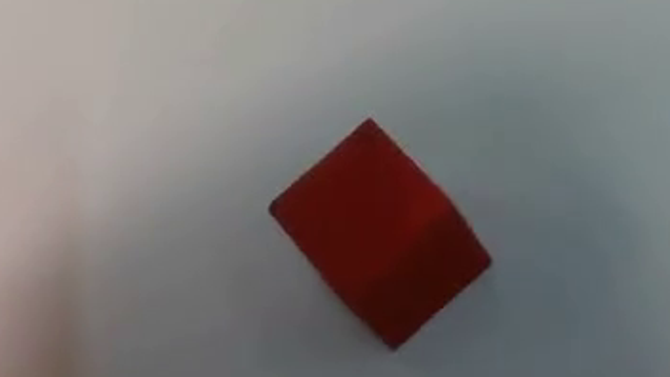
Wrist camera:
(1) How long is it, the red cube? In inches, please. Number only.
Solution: 2.6
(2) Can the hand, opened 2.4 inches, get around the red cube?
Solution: Yes
